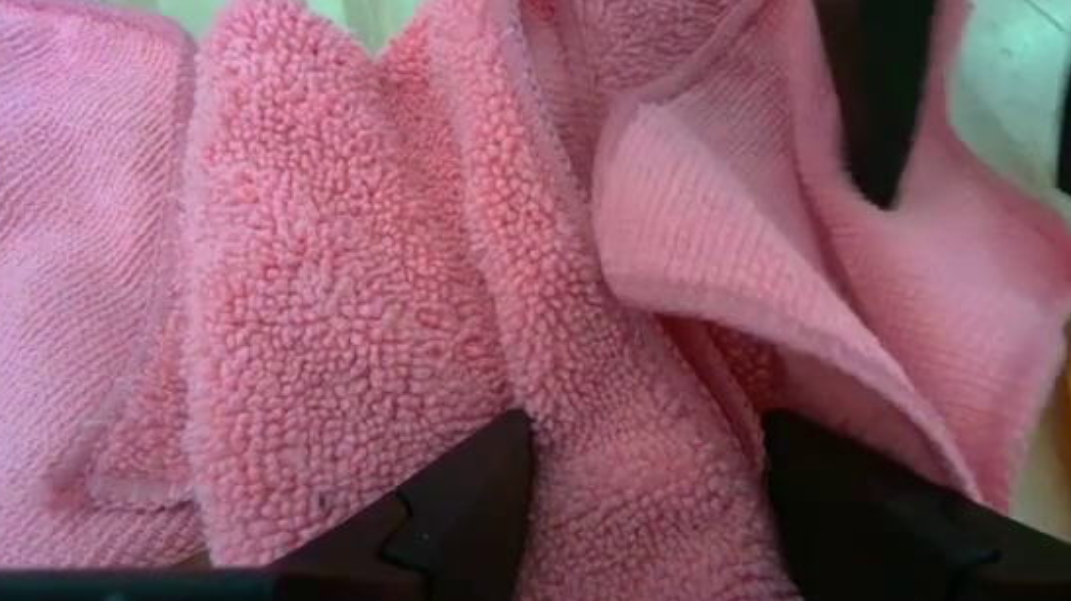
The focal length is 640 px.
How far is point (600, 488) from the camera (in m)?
0.10
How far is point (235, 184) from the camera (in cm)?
10.5
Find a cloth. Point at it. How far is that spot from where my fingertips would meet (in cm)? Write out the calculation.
Where the fingertips would meet: pixel (657, 433), depth ≈ 10.9 cm
Cloth: pixel (525, 214), depth ≈ 10.4 cm
Ahead = object depth - fingertip depth = 10.4 - 10.9 = -0.5 cm
Right of the fingertips ≈ -2.2 cm
Down from the fingertips ≈ -3.6 cm
Straight-line distance = √(ahead² + right² + down²) = √((-0.5)² + (-2.2)² + (-3.6)²) = 4.2 cm
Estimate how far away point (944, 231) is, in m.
0.11
